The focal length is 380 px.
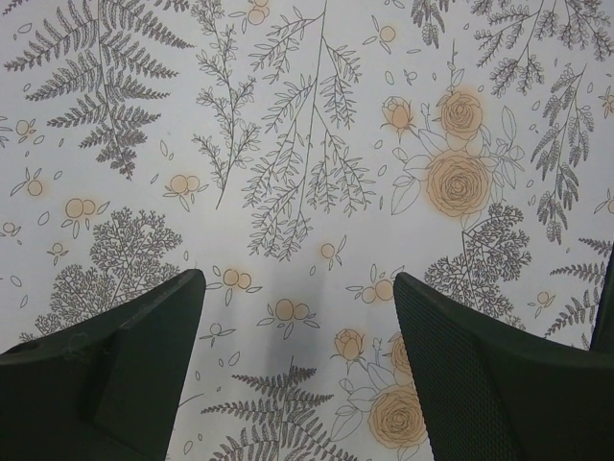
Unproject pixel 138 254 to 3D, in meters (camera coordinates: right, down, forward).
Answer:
(-0.092, 0.011, 0.214)

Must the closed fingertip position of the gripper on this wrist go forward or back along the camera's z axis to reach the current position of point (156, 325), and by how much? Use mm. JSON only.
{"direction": "back", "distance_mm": 46}

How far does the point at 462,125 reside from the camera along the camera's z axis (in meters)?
0.225

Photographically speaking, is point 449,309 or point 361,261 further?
point 361,261

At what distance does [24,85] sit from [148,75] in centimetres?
6.7

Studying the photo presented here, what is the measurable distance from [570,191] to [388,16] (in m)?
0.155

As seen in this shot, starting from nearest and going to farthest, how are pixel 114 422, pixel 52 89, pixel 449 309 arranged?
pixel 114 422 → pixel 449 309 → pixel 52 89

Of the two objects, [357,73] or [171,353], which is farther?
[357,73]

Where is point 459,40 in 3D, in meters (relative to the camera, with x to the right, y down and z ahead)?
(0.096, -0.116, 0.223)

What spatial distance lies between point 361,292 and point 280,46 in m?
0.151

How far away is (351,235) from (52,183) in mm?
172

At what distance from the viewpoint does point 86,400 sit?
0.231 feet

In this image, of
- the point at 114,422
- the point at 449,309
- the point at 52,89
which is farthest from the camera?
the point at 52,89

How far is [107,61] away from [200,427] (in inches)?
8.52

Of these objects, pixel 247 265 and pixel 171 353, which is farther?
pixel 247 265

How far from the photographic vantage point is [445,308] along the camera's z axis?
0.102 m

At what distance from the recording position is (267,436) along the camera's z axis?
0.735 feet

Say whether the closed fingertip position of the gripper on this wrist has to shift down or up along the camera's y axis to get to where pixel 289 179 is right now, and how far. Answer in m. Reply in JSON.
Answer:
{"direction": "up", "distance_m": 0.050}

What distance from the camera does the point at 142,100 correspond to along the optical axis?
0.691 ft

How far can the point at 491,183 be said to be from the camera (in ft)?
0.749

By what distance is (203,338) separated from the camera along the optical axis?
219 millimetres

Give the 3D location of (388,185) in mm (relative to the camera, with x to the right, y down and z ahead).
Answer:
(53, -28, 223)

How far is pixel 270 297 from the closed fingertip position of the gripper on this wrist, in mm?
75

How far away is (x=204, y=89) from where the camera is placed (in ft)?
0.699

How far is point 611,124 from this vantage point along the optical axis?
0.763 feet

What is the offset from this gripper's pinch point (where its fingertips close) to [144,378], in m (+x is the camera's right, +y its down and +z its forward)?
(-0.039, 0.019, -0.053)
